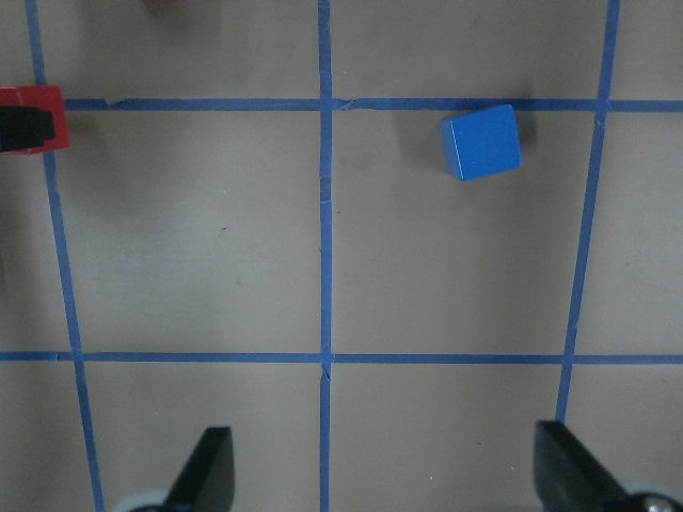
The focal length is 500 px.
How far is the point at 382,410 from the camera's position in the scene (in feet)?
1.650

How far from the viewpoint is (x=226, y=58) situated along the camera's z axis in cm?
41.7

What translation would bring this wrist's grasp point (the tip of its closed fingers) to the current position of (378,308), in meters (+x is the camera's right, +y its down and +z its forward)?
(0.021, -0.007, 0.314)

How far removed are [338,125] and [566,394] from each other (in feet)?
1.134

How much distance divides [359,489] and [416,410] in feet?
0.366

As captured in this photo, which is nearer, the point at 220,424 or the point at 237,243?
the point at 237,243

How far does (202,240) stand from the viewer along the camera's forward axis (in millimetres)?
458

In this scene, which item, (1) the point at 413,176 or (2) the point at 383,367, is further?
(2) the point at 383,367

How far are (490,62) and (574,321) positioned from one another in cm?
25.4

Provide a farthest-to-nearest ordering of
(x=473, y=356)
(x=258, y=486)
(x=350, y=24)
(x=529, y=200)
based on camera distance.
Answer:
(x=258, y=486)
(x=473, y=356)
(x=529, y=200)
(x=350, y=24)

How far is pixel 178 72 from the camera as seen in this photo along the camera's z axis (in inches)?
16.54

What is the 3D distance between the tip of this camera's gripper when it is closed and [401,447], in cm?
38.4

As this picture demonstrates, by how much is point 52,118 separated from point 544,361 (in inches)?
19.01

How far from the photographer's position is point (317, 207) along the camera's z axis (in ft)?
1.474

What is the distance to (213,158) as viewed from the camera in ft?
1.439

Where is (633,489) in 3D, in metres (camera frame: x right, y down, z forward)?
(0.309, 0.249, 0.525)

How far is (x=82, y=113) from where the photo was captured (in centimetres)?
42.9

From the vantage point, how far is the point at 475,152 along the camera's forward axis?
387mm

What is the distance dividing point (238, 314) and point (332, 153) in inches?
6.98

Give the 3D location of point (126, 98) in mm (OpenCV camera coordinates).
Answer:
(-187, -135, 426)

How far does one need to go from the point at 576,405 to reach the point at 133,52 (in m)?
0.529

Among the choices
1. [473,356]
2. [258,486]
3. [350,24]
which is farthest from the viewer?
[258,486]

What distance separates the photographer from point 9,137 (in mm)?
321

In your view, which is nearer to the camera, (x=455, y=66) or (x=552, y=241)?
(x=455, y=66)

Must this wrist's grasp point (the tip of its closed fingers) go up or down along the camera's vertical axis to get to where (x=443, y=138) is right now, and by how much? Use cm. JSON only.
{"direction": "up", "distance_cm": 15.9}

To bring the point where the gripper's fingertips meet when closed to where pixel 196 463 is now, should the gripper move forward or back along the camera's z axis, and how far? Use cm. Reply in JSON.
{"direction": "back", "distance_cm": 3.7}

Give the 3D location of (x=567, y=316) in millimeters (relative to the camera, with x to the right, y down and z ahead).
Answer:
(214, 58, 475)
